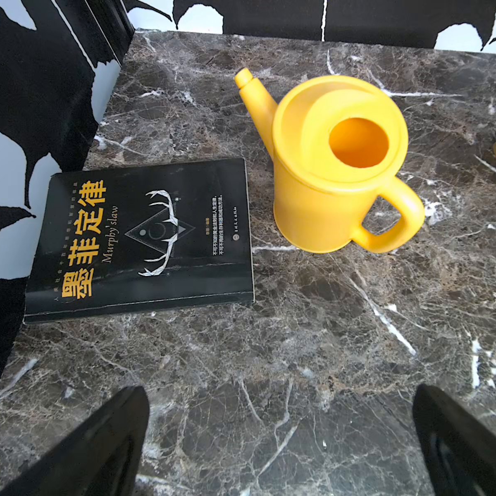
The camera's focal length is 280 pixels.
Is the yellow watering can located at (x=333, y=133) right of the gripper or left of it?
right

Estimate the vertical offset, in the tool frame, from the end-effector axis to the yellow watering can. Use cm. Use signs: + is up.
6.2

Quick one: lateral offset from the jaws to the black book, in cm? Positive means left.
13.2

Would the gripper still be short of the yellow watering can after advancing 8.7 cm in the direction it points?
yes

